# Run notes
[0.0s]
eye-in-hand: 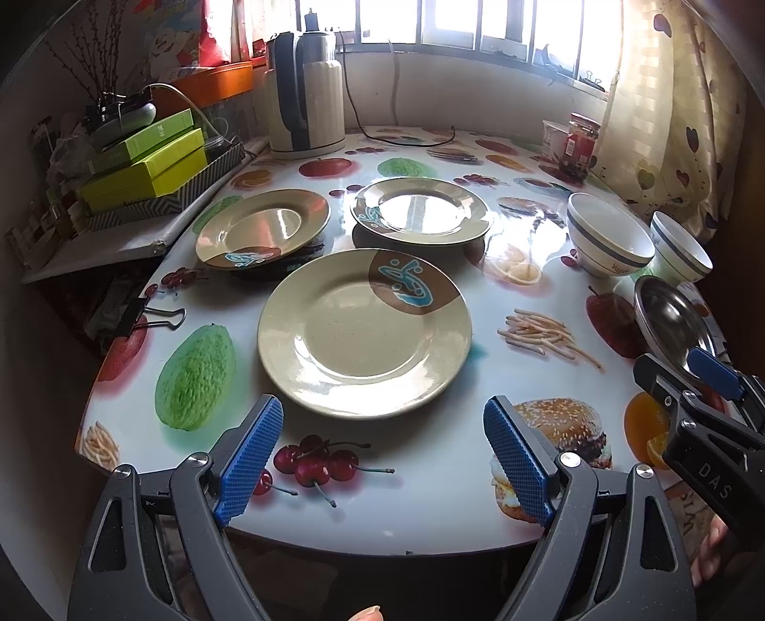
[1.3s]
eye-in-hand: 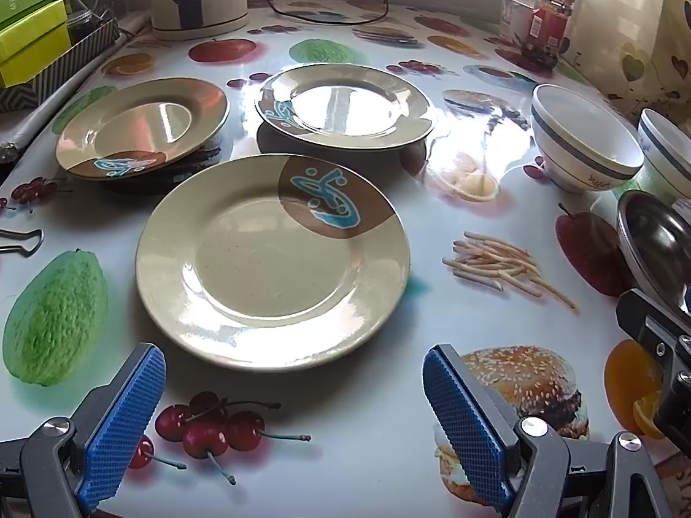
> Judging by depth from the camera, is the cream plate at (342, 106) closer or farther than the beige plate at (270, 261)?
farther
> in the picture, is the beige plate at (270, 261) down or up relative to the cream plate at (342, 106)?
down
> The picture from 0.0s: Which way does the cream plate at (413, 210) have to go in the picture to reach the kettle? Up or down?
up
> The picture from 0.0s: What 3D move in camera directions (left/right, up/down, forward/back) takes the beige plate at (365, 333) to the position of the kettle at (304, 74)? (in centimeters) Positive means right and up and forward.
[-10.9, 39.7, 12.5]
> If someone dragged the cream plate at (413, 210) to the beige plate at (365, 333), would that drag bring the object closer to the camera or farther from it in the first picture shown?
closer
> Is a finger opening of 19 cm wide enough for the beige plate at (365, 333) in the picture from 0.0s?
Yes.
